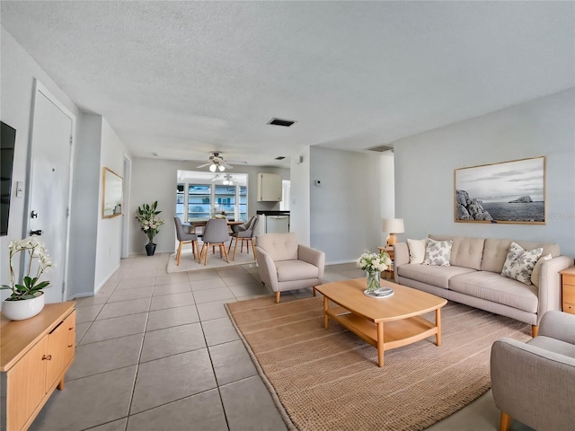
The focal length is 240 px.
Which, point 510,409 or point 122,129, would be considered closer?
point 510,409

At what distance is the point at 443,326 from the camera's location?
245cm

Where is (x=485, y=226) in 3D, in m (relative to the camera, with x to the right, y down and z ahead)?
(2.76, 0.16, 3.38)

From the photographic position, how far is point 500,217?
10.5ft

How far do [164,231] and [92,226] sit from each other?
3292 mm

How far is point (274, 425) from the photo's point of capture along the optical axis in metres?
1.33

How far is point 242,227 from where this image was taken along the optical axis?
249 inches

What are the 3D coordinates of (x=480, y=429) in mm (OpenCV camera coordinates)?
(1045, 1161, 1315)

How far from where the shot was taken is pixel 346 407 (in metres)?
1.45

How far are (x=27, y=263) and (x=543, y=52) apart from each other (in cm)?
483

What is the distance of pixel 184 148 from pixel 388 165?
4881 millimetres

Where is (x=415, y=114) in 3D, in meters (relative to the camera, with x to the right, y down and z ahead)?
(1.80, -1.42, 3.41)

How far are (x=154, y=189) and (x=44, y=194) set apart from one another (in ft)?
14.2

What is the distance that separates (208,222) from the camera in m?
5.01

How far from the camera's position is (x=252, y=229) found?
5859mm

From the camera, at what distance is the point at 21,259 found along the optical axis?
203 cm

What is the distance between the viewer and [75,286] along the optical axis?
3238 millimetres

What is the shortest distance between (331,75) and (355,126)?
5.36ft

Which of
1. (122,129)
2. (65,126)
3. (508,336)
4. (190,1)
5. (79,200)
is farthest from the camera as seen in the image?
(122,129)

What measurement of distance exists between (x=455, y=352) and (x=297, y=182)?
4.26m

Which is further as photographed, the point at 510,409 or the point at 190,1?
the point at 190,1

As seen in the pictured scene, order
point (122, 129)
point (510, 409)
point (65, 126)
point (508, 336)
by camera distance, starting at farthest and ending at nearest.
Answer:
point (122, 129), point (65, 126), point (508, 336), point (510, 409)

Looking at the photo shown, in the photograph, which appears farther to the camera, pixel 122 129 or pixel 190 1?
pixel 122 129
